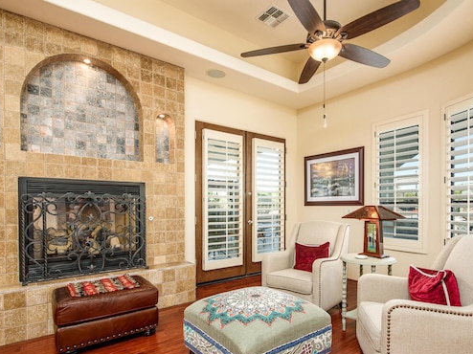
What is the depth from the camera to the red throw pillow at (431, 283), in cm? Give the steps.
Opposite edges: (407, 283), (458, 289)
True size across the view ≈ 33.6 cm
Size in the image = sqrt((458 - 407)^2 + (289 - 283)^2) = 51 px
Focal length ≈ 290 px
Depth = focal length * true size / size in the image = 290 * 33.6 / 51 = 191.1 cm
